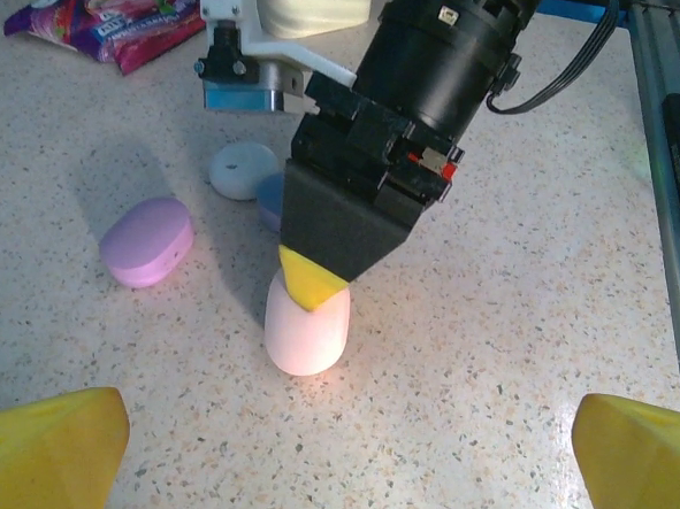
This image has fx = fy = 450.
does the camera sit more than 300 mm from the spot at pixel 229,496 no
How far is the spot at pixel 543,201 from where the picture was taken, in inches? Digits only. 12.9
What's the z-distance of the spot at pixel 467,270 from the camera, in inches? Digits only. 11.3
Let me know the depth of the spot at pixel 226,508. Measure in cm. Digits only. 20.2
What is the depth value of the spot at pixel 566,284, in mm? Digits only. 284
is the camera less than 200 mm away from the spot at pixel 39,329 no
